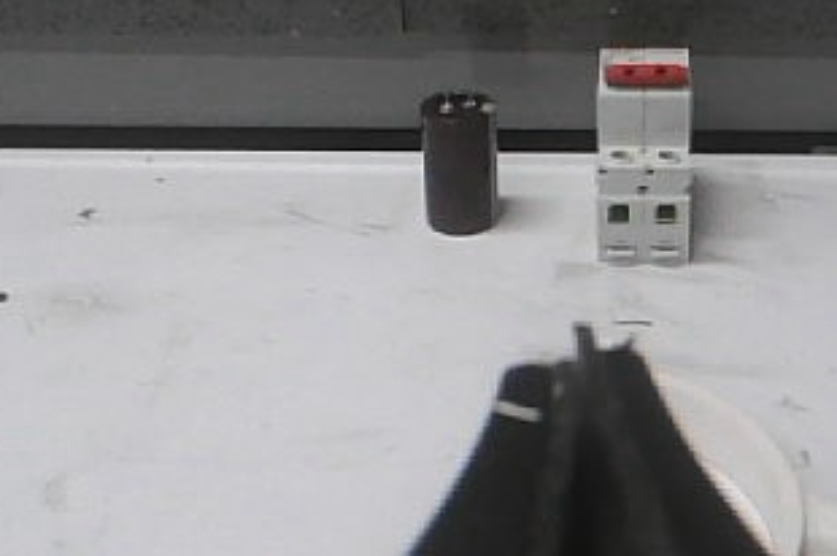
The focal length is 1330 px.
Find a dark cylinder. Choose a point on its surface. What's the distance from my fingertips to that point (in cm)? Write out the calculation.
Where the fingertips would meet: pixel (589, 460), depth ≈ 11.7 cm
Dark cylinder: pixel (460, 120), depth ≈ 51.1 cm
Forward = object depth - fingertip depth = 51.1 - 11.7 = 39.4 cm
Right of the fingertips ≈ -4.0 cm
Down from the fingertips ≈ -2.3 cm
Distance = sqrt(forward^2 + right^2 + down^2) = sqrt(39.4^2 + (-4.0)^2 + (-2.3)^2) = 39.7 cm
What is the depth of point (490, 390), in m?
0.439
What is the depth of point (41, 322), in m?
0.479
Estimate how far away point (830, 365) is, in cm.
44.7
